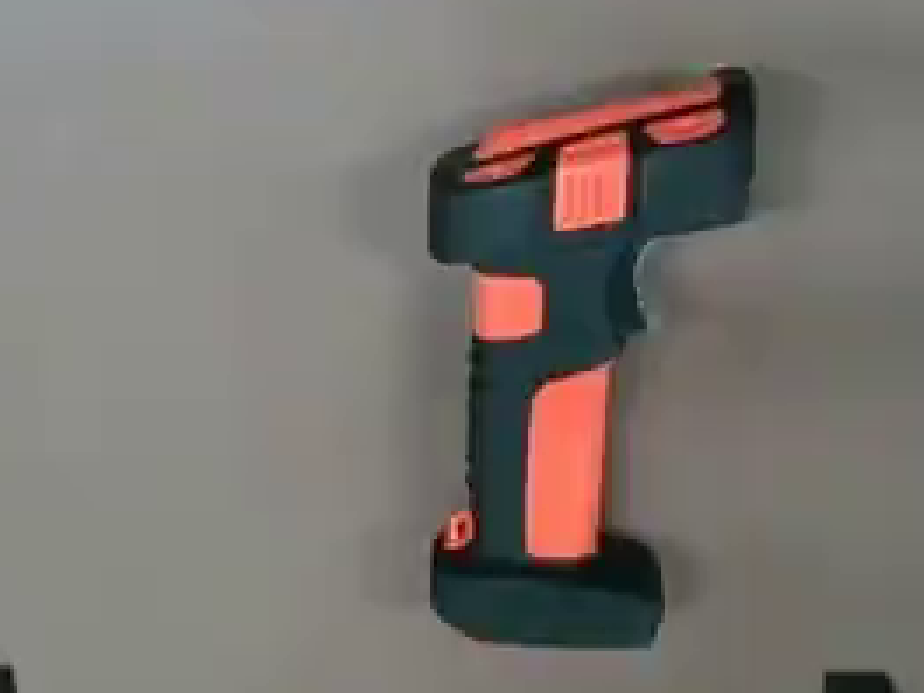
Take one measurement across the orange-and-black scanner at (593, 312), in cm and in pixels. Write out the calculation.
Physical span ~ 17.6 cm
Endpoints: (593, 110), (593, 645)
Span in the image = 645 - 110 = 535 px
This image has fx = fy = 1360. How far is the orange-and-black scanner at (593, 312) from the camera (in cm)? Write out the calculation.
Distance from the camera = focal length * physical span / span in the image = 1360 * 17.6 / 535 = 44.7 cm
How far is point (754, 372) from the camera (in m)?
0.465
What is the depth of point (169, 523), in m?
0.482
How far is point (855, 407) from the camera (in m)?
0.466
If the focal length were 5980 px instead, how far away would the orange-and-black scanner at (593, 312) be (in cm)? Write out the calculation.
Distance from the camera = focal length * physical span / span in the image = 5980 * 17.6 / 535 = 196.7 cm
